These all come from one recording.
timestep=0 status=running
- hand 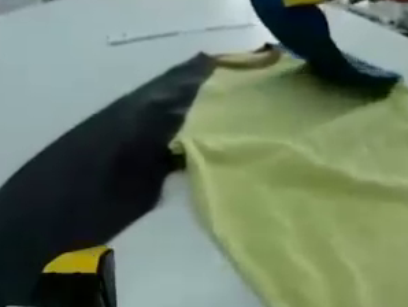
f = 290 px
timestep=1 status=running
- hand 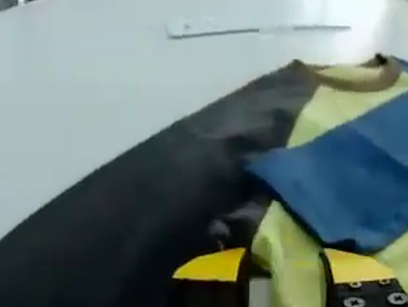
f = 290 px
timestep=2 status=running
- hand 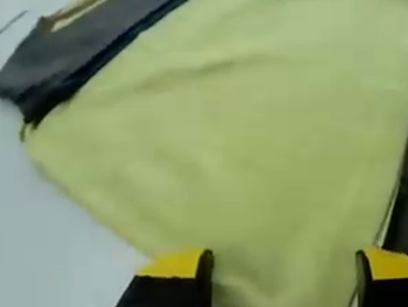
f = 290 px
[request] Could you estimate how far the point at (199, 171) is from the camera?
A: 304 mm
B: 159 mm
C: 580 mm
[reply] B
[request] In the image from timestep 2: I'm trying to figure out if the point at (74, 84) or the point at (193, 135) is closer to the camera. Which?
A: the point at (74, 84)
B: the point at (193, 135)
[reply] B
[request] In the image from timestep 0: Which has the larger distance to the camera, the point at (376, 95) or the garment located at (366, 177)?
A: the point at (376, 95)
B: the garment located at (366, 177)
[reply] A
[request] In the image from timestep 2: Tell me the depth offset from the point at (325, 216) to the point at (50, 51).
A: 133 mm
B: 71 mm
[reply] A
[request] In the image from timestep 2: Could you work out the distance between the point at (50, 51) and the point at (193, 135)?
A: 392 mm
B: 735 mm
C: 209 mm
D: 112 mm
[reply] C
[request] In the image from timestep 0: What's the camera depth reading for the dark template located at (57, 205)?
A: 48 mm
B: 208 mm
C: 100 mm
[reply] B
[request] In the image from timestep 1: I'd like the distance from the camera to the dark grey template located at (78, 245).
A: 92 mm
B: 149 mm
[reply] B
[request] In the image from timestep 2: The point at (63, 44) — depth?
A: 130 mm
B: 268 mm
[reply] B
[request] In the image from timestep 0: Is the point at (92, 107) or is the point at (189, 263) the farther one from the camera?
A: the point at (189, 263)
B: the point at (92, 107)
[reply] B
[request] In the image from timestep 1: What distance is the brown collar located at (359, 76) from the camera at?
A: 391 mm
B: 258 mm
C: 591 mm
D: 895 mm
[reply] B
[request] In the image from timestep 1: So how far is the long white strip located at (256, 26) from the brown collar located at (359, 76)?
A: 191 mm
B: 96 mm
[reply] A
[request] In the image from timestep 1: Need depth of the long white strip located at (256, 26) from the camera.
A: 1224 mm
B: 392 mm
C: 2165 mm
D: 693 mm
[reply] B
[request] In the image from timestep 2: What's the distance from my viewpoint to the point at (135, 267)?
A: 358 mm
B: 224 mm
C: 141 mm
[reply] C
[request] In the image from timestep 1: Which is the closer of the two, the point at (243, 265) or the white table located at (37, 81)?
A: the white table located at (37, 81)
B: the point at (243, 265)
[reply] B
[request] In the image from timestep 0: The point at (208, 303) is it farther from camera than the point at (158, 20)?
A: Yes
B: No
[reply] B
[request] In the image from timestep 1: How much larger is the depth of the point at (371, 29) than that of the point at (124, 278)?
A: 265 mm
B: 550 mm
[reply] A
